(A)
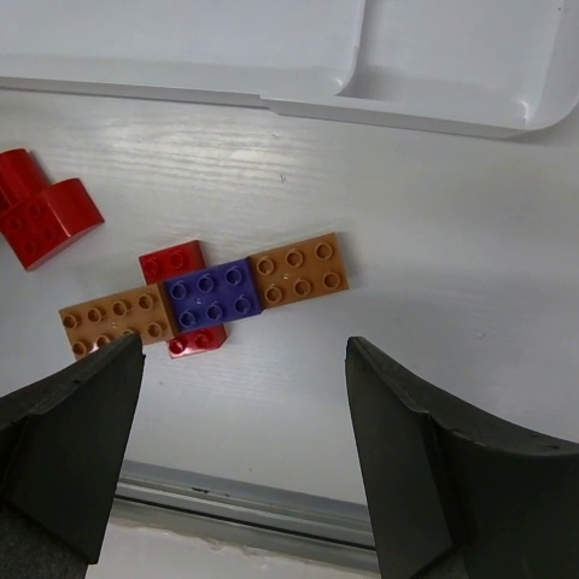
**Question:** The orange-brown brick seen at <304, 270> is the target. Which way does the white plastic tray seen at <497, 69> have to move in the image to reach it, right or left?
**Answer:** Left

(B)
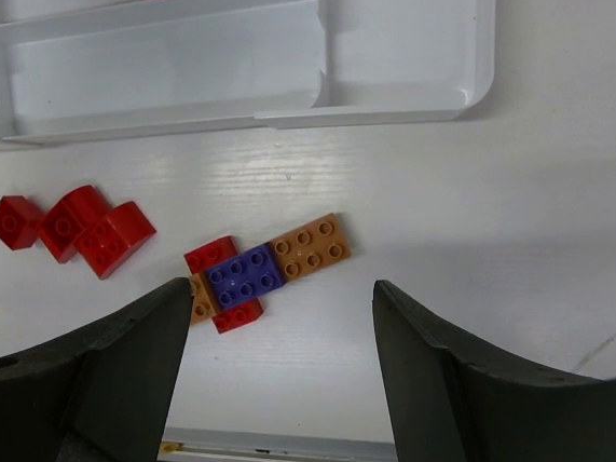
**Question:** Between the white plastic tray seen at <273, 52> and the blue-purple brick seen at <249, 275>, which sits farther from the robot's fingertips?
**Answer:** The white plastic tray

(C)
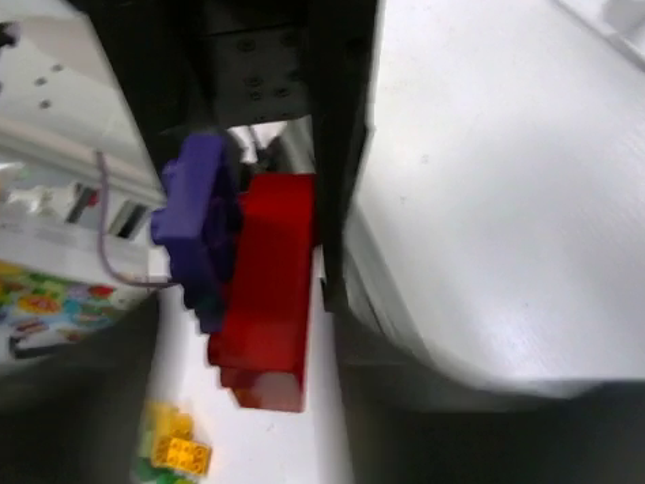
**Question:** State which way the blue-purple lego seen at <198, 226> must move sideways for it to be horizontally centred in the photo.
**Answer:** Right

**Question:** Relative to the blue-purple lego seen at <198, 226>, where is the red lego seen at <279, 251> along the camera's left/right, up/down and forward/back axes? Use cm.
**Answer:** 1.9cm to the right / 0.7cm down / 2.7cm forward

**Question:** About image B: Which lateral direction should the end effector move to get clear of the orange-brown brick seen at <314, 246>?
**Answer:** Left

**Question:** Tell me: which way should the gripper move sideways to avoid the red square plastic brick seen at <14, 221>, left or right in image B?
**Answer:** Right

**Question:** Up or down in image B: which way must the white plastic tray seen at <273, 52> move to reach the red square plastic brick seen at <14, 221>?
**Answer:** Down

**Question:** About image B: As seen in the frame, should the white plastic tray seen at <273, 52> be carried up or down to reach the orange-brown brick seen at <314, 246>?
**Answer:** Down

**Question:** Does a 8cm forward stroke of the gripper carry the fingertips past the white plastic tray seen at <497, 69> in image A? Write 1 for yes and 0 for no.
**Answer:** 0

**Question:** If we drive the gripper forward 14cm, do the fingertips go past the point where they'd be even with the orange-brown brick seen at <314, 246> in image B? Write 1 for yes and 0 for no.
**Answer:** 1

